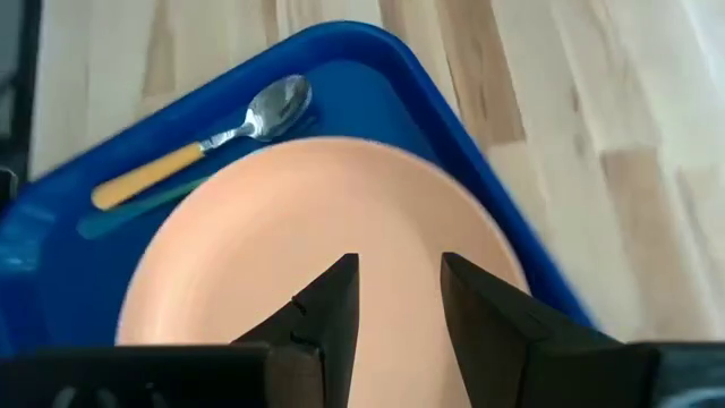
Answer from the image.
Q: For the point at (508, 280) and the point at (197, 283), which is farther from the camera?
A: the point at (197, 283)
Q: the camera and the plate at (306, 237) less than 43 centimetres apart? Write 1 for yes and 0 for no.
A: 1
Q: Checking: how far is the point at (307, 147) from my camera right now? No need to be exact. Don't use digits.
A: twenty-four centimetres
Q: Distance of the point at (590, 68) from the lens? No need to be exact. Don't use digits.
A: twenty-seven centimetres
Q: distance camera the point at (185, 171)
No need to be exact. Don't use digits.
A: twenty-nine centimetres
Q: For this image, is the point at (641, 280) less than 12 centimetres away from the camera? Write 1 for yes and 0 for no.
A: 0
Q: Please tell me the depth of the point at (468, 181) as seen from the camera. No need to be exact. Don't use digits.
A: twenty-five centimetres
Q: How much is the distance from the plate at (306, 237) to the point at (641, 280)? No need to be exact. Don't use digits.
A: twenty-two centimetres
